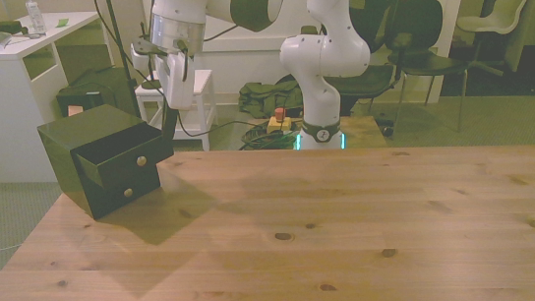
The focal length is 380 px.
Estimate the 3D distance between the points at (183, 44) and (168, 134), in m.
0.18
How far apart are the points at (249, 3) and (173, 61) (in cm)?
15.5
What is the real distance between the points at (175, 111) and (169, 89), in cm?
9.7
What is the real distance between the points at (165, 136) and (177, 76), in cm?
16.4
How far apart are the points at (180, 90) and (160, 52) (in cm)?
9.3
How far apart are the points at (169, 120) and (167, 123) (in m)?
0.007
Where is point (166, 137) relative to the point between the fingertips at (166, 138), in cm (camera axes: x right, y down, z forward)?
0.3, -0.1, -1.0
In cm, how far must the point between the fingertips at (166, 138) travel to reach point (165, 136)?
1.2
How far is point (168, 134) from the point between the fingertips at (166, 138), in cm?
1.6
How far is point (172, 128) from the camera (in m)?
0.71
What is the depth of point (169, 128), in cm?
70.9
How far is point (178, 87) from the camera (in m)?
0.59
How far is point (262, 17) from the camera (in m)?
0.63
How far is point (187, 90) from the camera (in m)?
0.59
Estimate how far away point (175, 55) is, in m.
0.59
